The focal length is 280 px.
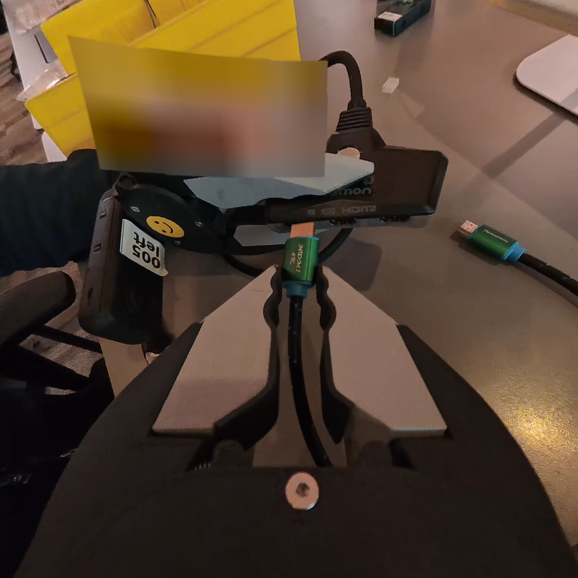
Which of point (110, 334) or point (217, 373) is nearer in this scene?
point (217, 373)

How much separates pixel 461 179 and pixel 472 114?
7.9 cm

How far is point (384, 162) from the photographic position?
0.146 m

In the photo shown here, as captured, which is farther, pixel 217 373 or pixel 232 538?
pixel 217 373

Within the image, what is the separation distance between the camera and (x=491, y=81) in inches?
10.48

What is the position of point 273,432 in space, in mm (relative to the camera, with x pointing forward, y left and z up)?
(186, 10, -96)

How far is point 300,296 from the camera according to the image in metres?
0.145

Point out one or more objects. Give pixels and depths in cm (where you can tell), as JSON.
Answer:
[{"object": "black box", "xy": [402, 18], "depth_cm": 33.0}, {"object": "yellow bin", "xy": [182, 13]}, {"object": "switch", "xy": [405, 181], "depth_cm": 13.9}, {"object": "green HDMI plug", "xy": [299, 258], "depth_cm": 14.7}, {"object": "pigtail cable", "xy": [352, 82]}]

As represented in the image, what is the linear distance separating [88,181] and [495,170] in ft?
1.160

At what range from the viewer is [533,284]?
179mm

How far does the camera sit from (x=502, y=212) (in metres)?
0.206

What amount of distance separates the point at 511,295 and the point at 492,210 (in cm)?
7.1

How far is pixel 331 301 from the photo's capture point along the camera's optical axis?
4.16 inches

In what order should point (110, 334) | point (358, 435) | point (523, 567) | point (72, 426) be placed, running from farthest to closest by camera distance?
point (72, 426), point (110, 334), point (358, 435), point (523, 567)

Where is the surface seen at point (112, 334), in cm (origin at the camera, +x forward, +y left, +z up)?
(17.0, 10.2, -2.7)

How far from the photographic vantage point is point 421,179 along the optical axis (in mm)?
137

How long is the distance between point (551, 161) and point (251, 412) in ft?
0.943

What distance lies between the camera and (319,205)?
0.496 ft
